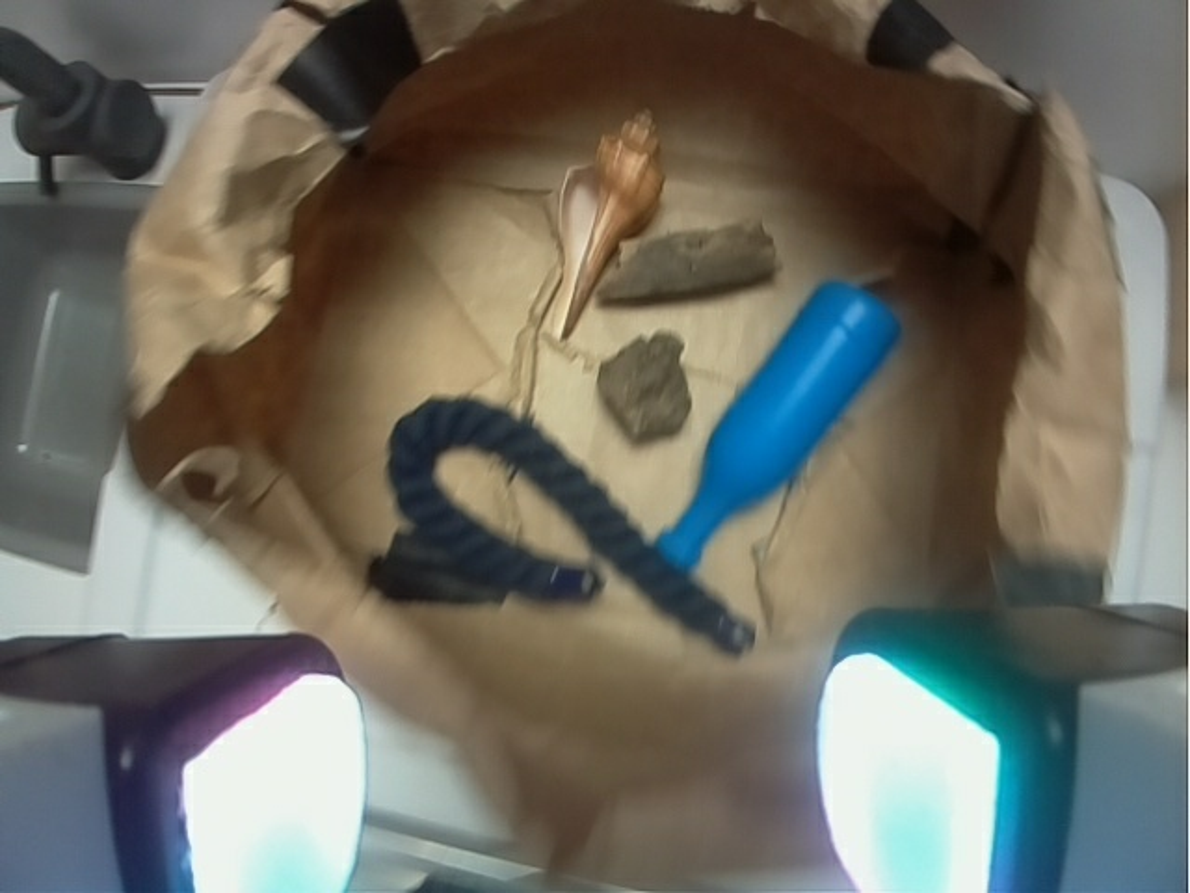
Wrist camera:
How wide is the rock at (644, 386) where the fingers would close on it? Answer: 3.5 cm
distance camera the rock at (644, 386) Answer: 24.4 cm
